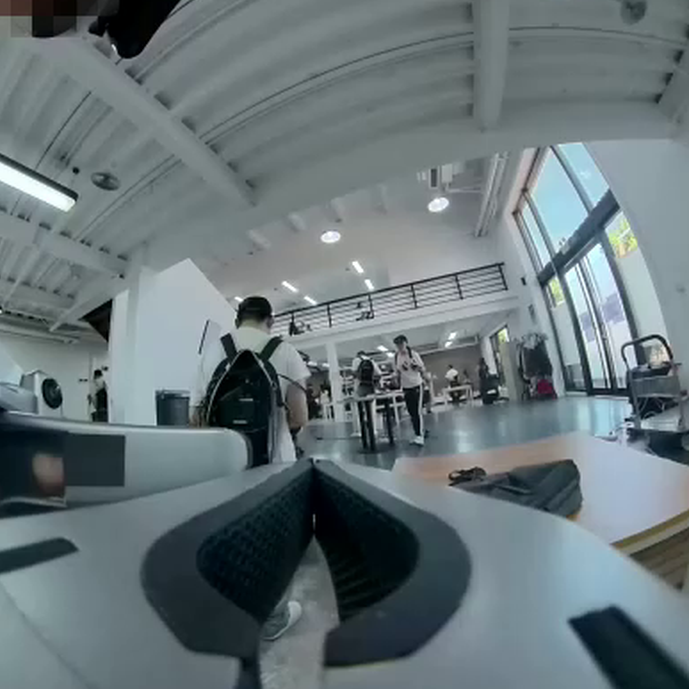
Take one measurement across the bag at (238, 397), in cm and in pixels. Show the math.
Physical size ~ 29.3 cm
Edge pixels: (207, 390), (282, 407)
Size in pixels = sqrt((282 - 207)**2 + (407 - 390)**2) = 77 px
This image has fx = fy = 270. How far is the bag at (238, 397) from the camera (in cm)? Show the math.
Distance from the camera = focal length * physical size / size in pixels = 270 * 29.3 / 77 = 102.7 cm
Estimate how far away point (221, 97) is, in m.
1.298
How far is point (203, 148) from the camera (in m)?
1.594
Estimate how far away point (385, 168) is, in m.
1.777
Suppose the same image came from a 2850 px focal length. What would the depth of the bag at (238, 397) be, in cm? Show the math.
Distance from the camera = focal length * physical size / size in pixels = 2850 * 29.3 / 77 = 1084.5 cm
